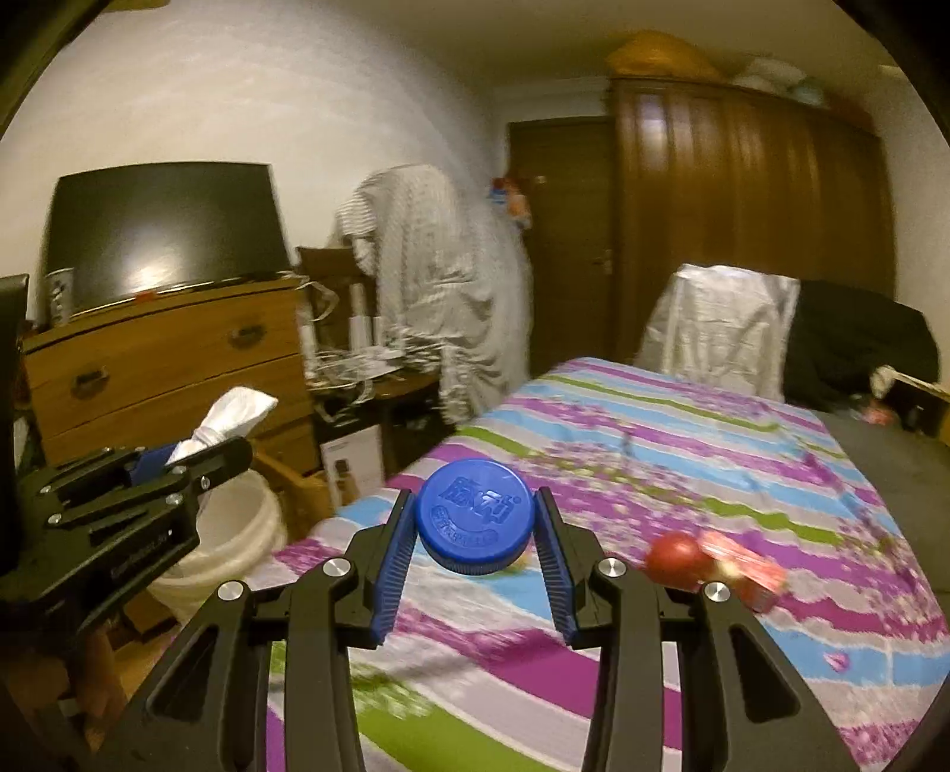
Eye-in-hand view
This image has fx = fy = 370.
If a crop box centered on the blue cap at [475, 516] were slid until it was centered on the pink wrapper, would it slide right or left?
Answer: right
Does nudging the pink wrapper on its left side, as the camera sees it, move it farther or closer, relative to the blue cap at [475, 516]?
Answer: farther
